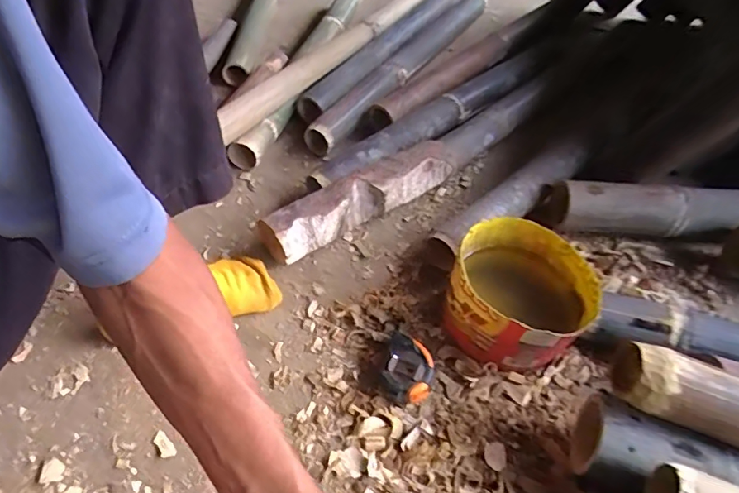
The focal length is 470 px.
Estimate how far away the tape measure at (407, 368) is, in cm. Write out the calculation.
Endpoints: (403, 333), (403, 404)
Physical size ≈ 8.1 cm
Size in the image = 404 - 333 = 71 px
Distance from the camera = focal length × physical size / size in the image = 470 × 8.1 / 71 = 53.6 cm
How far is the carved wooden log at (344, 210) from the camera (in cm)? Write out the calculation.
Endpoints: (265, 247), (447, 152)
Physical size ≈ 29.6 cm
Size in the image = √((447 - 265)² + (247 - 152)²) = 205 px
Distance from the camera = focal length × physical size / size in the image = 470 × 29.6 / 205 = 67.9 cm
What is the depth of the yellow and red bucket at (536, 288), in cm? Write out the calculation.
Endpoints: (445, 296), (602, 296)
Physical size ≈ 18.2 cm
Size in the image = 602 - 445 = 157 px
Distance from the camera = focal length × physical size / size in the image = 470 × 18.2 / 157 = 54.5 cm
